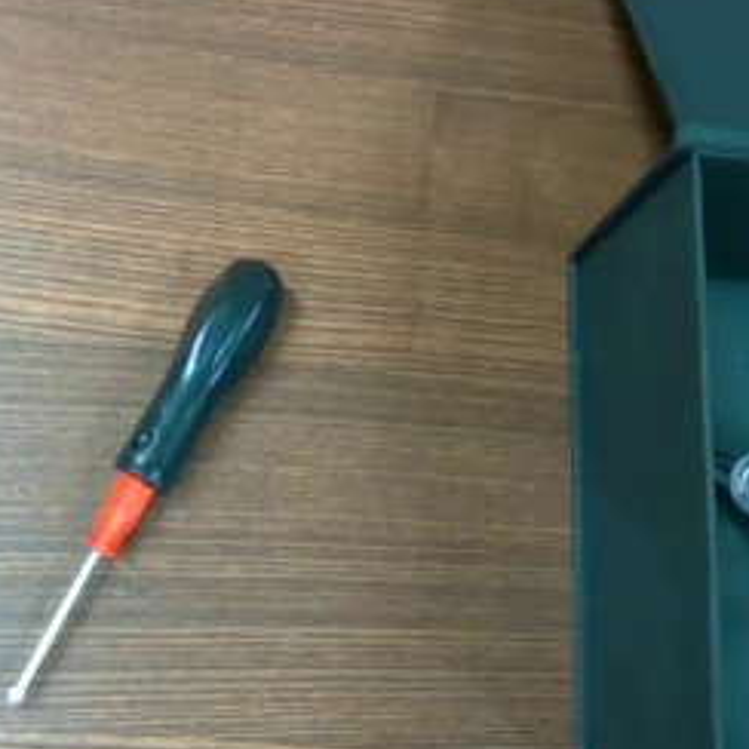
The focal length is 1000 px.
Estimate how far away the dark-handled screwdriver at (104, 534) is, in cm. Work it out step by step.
Actual span ≈ 14.5 cm
Edge pixels: (10, 693), (267, 264)
Span in pixels = sqrt((267 - 10)^2 + (693 - 264)^2) = 500 px
Distance from the camera = focal length * actual span / span in pixels = 1000 * 14.5 / 500 = 29.0 cm
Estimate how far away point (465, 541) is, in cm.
31.8
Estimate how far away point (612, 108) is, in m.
0.352
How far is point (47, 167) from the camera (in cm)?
30.6
